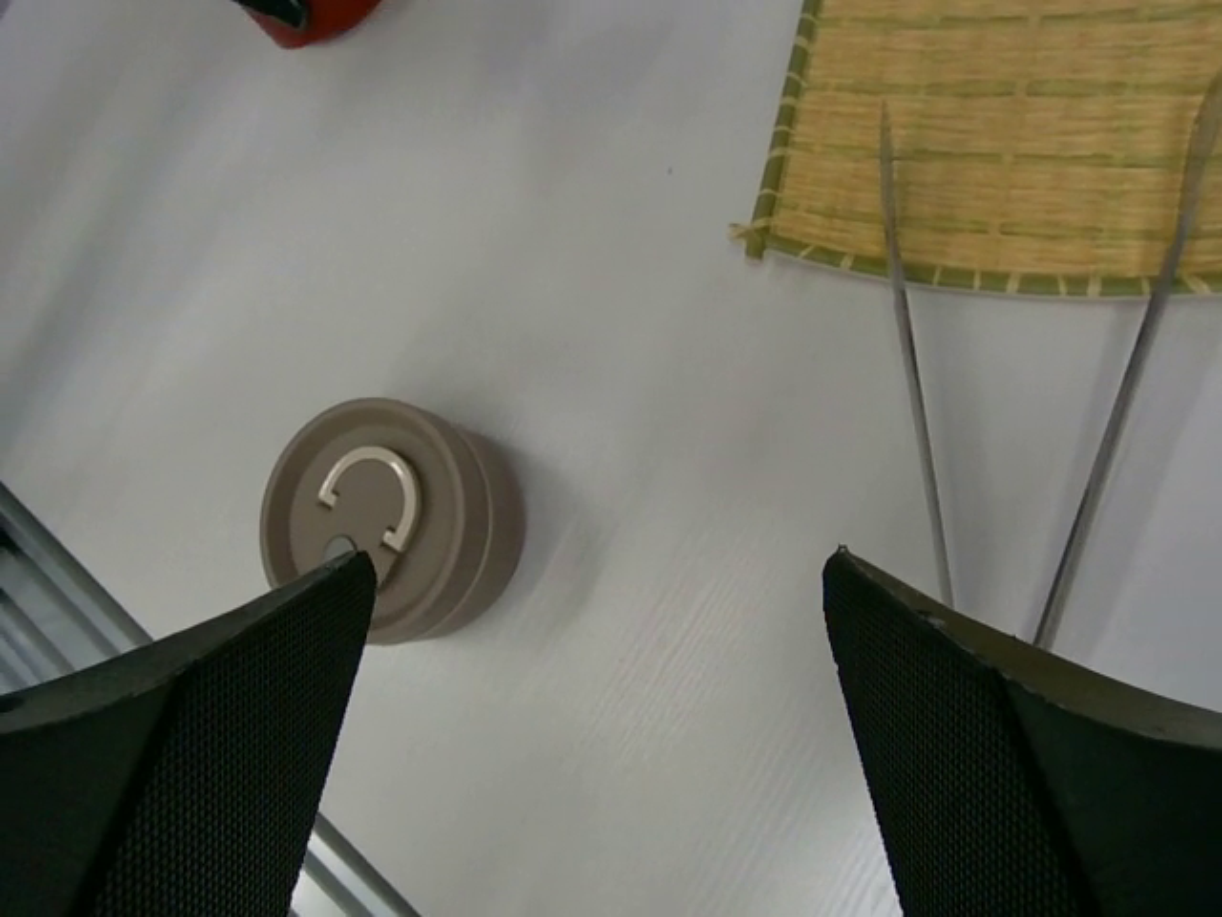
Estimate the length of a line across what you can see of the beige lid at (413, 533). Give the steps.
Physical size ≈ 12.6 cm
Edge pixels: (276, 465), (507, 580)
Apparent size = √((507 - 276)² + (580 - 465)²) = 258 px
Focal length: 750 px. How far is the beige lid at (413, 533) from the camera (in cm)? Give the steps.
Depth = focal length · physical size / apparent size = 750 · 12.6 / 258 = 36.6 cm
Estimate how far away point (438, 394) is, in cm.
41.7
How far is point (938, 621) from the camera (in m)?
0.106
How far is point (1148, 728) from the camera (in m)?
0.068
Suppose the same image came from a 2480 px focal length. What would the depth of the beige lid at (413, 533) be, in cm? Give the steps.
Depth = focal length · physical size / apparent size = 2480 · 12.6 / 258 = 121.1 cm
